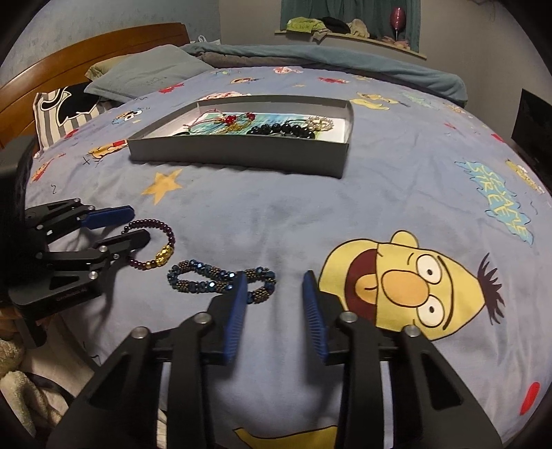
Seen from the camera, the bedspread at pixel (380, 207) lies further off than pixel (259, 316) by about 3.2 cm.
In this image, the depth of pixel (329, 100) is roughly 29.2 cm.
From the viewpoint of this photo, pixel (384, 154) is 21.8 cm away.
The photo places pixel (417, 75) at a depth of 72.9 cm.
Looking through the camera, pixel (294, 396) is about 8.5 cm away.
